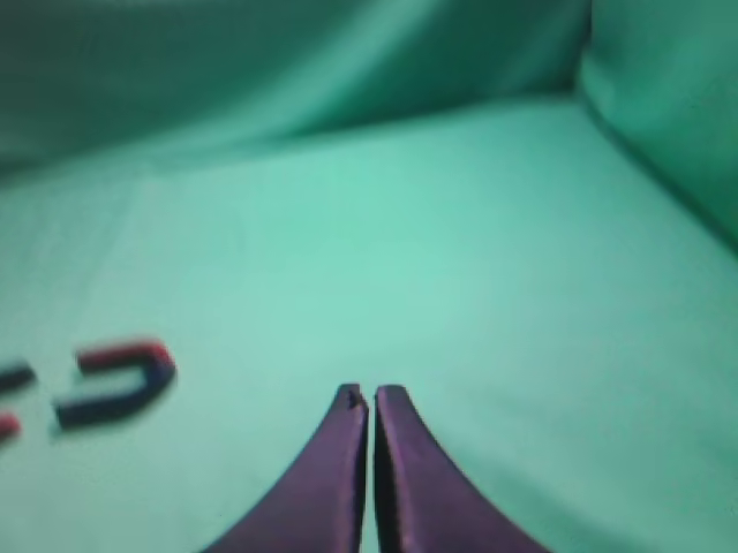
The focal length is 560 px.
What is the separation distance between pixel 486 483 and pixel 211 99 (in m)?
0.407

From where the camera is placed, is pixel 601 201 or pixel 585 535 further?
pixel 601 201

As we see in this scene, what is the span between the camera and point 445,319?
0.381 metres

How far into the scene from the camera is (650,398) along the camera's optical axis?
32.3cm

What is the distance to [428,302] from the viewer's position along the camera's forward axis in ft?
1.291

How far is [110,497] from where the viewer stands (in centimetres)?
32.3

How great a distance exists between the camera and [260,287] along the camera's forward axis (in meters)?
0.425

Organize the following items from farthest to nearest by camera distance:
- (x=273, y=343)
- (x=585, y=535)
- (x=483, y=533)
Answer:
(x=273, y=343)
(x=585, y=535)
(x=483, y=533)

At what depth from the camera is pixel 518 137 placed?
0.499 meters

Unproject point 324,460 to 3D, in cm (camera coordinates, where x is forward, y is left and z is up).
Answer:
(8.3, 0.7, -3.0)

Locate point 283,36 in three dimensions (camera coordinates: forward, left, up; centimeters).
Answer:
(48.8, 7.6, 18.9)

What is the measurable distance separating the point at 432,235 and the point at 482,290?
0.066m

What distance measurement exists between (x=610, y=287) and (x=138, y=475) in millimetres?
317

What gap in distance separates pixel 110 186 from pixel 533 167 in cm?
38.9

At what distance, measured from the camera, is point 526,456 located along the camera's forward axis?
31.0 centimetres

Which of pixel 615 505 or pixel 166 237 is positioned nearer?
pixel 615 505

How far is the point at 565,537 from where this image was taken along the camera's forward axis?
10.99 inches
